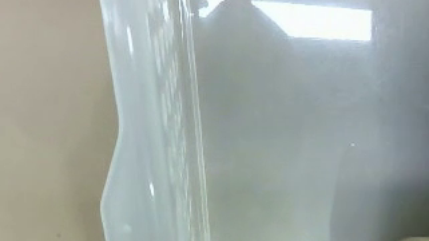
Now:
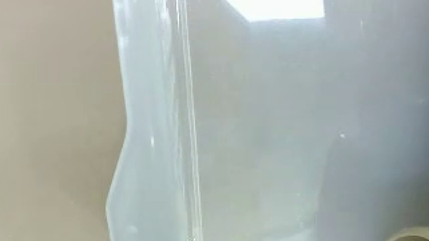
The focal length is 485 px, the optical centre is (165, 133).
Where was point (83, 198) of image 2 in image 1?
out of view
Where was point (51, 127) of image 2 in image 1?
out of view
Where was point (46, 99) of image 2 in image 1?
out of view
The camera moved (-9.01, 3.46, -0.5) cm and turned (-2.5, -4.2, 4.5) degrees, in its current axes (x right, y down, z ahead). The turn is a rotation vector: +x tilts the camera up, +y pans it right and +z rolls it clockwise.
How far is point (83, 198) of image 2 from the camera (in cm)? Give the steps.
Same point in image 1: out of view, so can't triangulate
Estimated depth ≈ 22.0 cm
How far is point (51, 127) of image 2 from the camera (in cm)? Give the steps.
Same point in image 1: out of view, so can't triangulate
Estimated depth ≈ 20.8 cm
